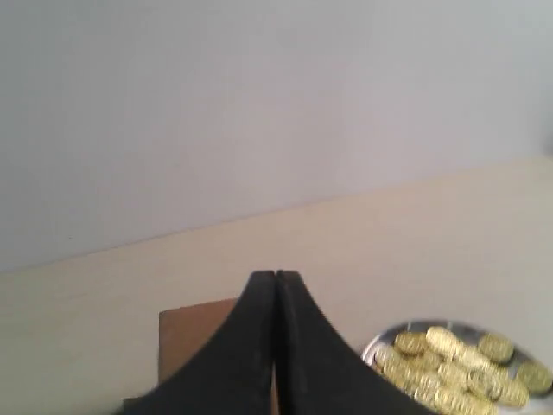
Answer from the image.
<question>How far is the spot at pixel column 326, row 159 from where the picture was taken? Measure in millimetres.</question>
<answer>774 mm</answer>
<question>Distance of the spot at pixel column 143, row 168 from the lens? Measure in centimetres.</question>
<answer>64.6 cm</answer>
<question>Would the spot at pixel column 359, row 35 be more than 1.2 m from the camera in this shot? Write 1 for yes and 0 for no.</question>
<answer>0</answer>
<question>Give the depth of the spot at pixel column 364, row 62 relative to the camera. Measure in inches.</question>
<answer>28.1 in</answer>
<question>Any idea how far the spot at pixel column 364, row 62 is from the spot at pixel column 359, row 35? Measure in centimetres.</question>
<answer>4.6 cm</answer>
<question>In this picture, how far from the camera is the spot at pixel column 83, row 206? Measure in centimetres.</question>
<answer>63.6 cm</answer>
